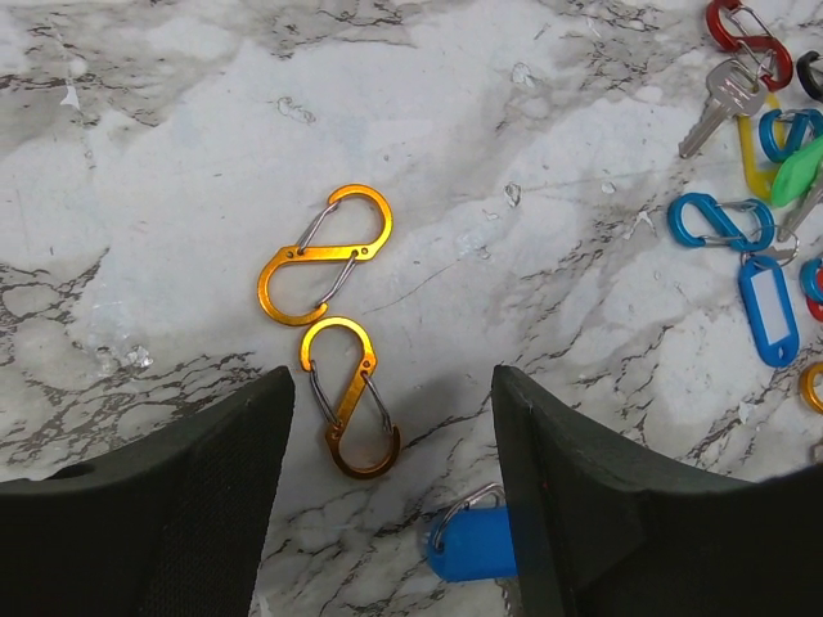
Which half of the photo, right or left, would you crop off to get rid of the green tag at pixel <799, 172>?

right

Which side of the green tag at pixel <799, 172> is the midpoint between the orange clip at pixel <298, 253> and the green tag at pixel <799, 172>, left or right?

left

